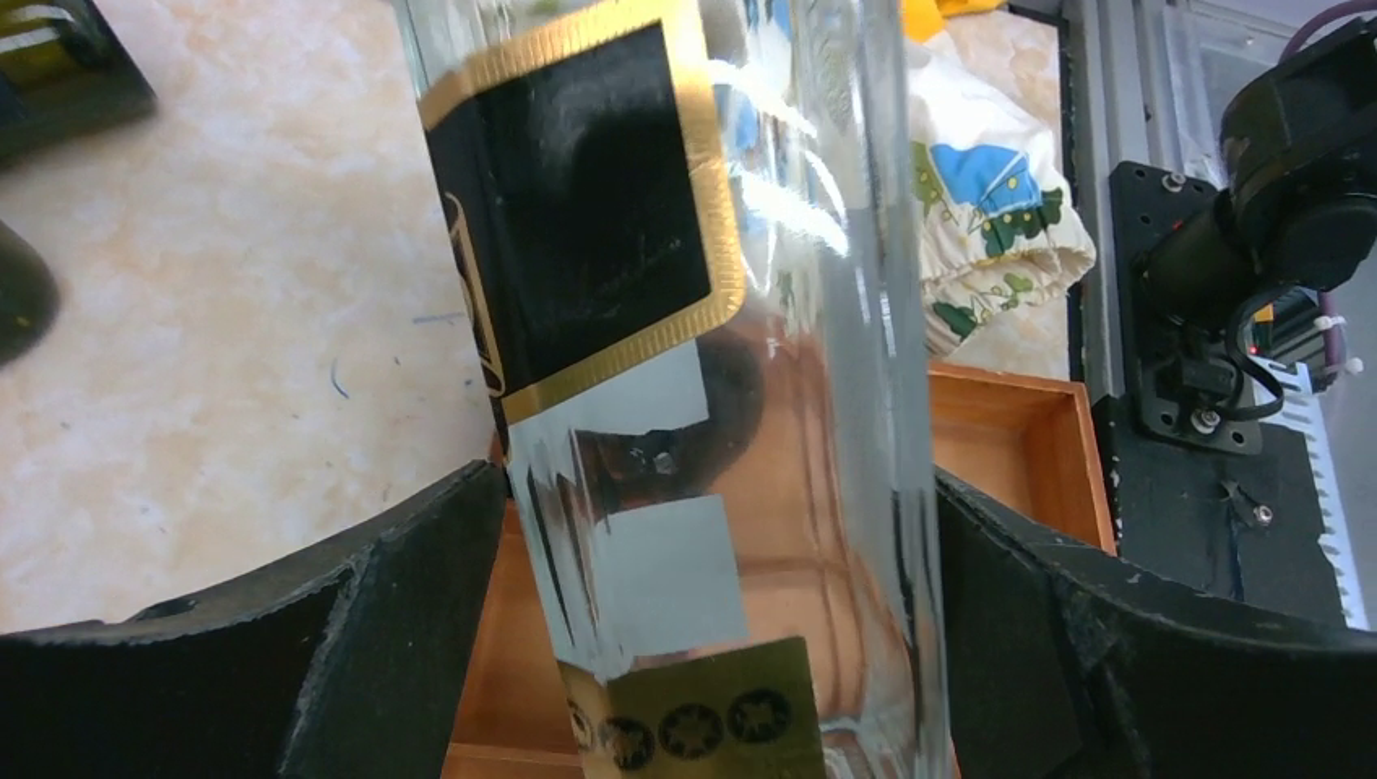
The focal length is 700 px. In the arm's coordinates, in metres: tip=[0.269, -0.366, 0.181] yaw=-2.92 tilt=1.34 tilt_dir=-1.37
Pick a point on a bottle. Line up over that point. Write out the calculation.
Bottle: pixel (666, 137)
Where the gripper would land: (699, 480)
Offset right in the picture ≈ -0.011 m
Offset up in the picture ≈ 0.017 m
Picture right, in the arm's axes = (cos(yaw), sin(yaw)) = (cos(-2.92), sin(-2.92)) = (-0.976, -0.220)
Picture up, in the arm's axes = (-sin(yaw), cos(yaw)) = (0.220, -0.976)
Move = offset right × picture right + offset up × picture up = -0.011 × (-0.976, -0.220) + 0.017 × (0.220, -0.976) = (0.014, -0.014) m
New position = tip + move = (0.269, -0.366) + (0.014, -0.014) = (0.283, -0.380) m
Length of the move = √(0.014² + (-0.014)²) = 0.01980 m
Lined up before the move (within 0.02 m)? 0.01980 < 0.02, so yes
